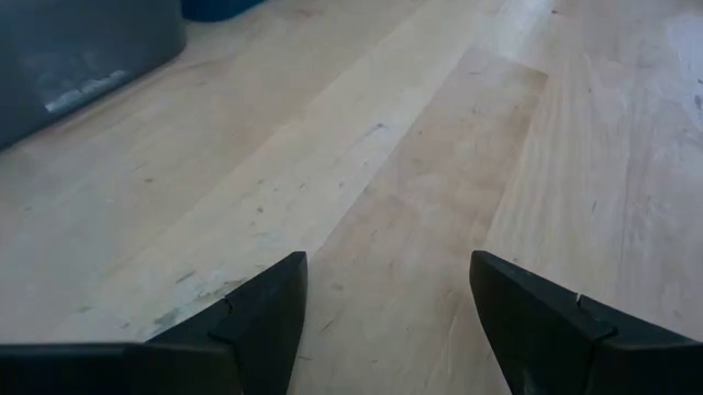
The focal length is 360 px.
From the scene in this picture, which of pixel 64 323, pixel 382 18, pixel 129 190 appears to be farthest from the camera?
pixel 382 18

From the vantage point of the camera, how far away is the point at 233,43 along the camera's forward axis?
0.623 feet

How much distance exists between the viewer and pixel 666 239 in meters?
0.14

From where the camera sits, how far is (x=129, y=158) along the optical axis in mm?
134

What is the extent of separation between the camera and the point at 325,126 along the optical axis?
156 mm

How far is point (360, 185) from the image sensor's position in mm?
137

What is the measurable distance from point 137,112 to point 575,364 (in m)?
0.17

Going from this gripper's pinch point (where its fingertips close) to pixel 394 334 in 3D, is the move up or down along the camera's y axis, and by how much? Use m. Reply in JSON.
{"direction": "down", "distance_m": 0.020}

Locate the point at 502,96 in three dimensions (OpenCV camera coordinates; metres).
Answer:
(0.078, -0.055, 0.185)

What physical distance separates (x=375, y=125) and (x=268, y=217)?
0.07 meters

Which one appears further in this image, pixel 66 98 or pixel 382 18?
pixel 382 18

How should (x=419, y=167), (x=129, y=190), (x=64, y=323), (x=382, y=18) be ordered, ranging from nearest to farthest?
1. (x=64, y=323)
2. (x=129, y=190)
3. (x=419, y=167)
4. (x=382, y=18)

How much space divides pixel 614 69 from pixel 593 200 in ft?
0.40

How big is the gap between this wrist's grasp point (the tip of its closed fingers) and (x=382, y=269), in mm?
8

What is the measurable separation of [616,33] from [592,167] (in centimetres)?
15.8

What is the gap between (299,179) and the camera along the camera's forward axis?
136mm

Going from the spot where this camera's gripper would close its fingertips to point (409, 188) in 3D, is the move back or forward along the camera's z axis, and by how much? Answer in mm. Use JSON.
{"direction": "forward", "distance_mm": 30}

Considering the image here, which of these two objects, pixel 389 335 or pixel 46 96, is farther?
pixel 46 96

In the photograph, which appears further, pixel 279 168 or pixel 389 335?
pixel 279 168

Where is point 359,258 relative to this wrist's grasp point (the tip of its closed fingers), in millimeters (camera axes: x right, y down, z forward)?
(-8, 0, 9)

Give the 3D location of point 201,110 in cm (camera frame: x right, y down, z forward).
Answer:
(-6.7, -4.0, 15.4)

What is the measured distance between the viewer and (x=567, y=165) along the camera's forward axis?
157mm

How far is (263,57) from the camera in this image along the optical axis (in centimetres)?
18.5

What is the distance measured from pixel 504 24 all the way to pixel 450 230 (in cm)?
18.2

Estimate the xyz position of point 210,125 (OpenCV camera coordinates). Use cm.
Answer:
(-6.1, -3.2, 14.9)

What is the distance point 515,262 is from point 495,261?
33 millimetres

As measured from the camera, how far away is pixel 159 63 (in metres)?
0.17
